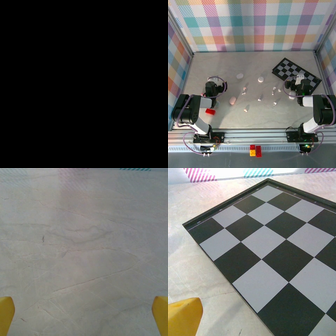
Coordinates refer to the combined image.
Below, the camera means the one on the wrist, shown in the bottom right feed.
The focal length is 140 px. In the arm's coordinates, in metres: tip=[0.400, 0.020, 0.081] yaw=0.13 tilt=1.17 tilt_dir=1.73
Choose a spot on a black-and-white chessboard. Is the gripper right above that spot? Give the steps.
Black-and-white chessboard: pixel (297, 248)
Going straight down, the gripper lands at: (273, 316)
Offset right in the picture ≈ 0.030 m
Offset up in the picture ≈ 0.071 m
Picture right, in the arm's axes = (cos(yaw), sin(yaw)) = (cos(0.13), sin(0.13)) = (0.992, 0.130)
Picture up, in the arm's axes = (-sin(yaw), cos(yaw)) = (-0.130, 0.992)
Move = offset right × picture right + offset up × picture up = 0.030 × (0.992, 0.130) + 0.071 × (-0.130, 0.992) = (0.021, 0.074) m
Goal = tip + move = (0.400, 0.020) + (0.021, 0.074) = (0.421, 0.094) m
Distance to move = √(0.021² + 0.074²) = 0.077 m
Lined up (within 0.02 m)? 0.077 ≥ 0.02, so no
